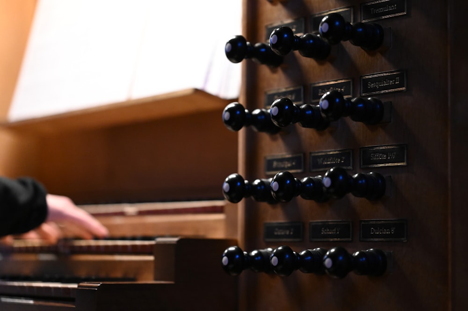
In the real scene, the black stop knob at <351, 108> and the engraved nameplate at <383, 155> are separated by 7 centimetres, point to point.
